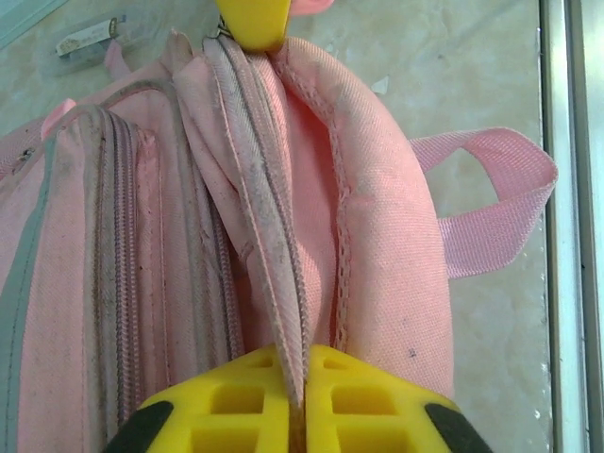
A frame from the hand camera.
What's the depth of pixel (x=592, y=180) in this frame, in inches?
8 inches.
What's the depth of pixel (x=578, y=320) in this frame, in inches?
8 inches.
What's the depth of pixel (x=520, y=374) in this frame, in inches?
8 inches.
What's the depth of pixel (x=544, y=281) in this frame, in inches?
8 inches.
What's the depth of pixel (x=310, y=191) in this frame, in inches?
5 inches.
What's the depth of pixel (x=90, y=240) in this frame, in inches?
5 inches.
